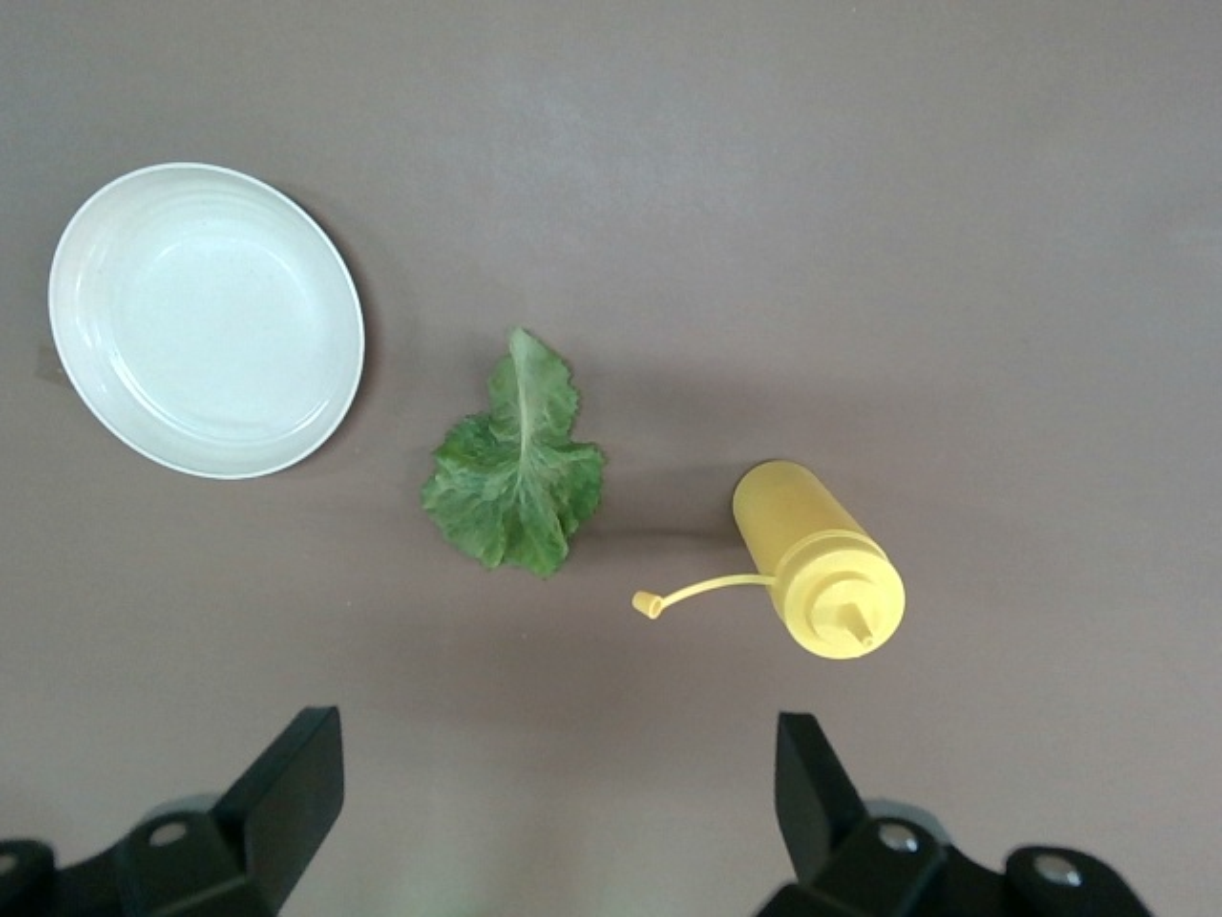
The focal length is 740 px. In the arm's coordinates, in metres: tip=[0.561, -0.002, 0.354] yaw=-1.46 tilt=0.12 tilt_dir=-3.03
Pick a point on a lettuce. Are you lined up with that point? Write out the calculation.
Lettuce: at (516, 470)
Where the gripper would land: (593, 425)
Error right in the image: about -0.052 m
Error up in the image: about -0.027 m
Image right, in the arm's axes = (cos(yaw), sin(yaw)) = (cos(-1.46), sin(-1.46)) = (0.111, -0.994)
Image up, in the arm's axes = (-sin(yaw), cos(yaw)) = (0.994, 0.111)
Move = error right * image right + error up * image up = -0.052 * (0.111, -0.994) + (-0.027) * (0.994, 0.111) = (-0.033, 0.049) m
New position = tip + move = (0.561, -0.002) + (-0.033, 0.049) = (0.528, 0.047) m
Length of the move = sqrt((-0.033)^2 + 0.049^2) = 0.059 m
Lined up (within 0.02 m)? 0.059 >= 0.02, so no
